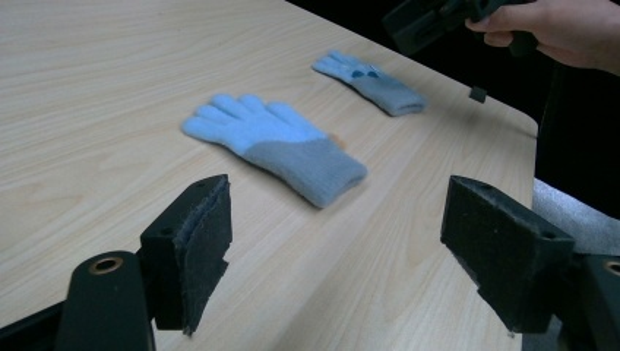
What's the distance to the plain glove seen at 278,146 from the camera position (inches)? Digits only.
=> 8.7
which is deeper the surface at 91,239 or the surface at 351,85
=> surface at 351,85
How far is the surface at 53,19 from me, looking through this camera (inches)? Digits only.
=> 11.9
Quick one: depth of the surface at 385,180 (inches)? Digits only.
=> 9.7
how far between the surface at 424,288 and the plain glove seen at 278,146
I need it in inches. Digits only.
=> 5.0
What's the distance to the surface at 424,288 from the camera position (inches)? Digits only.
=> 7.2
